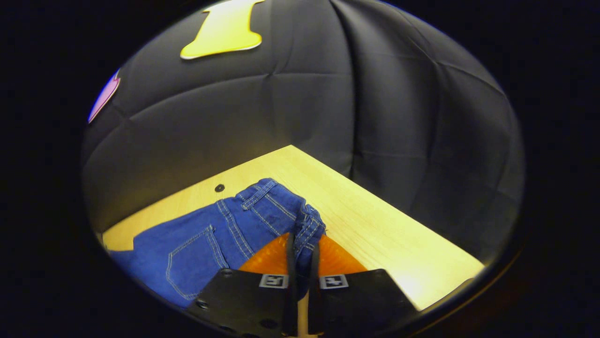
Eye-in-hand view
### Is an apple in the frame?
No.

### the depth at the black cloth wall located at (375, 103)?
From where the picture was taken, the black cloth wall located at (375, 103) is about 0.359 metres away.

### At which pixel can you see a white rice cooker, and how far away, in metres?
No white rice cooker in view, so I can't say.

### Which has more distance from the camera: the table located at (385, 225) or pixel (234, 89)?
Given pixel (234, 89) and the table located at (385, 225), the farther one from the lens is pixel (234, 89).

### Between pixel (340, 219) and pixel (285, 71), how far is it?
Pixel (340, 219) lies at a distance from pixel (285, 71) of about 0.335 metres.

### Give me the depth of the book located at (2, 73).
I don't see the book anywhere in the frame.

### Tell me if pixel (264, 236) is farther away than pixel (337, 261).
Yes.

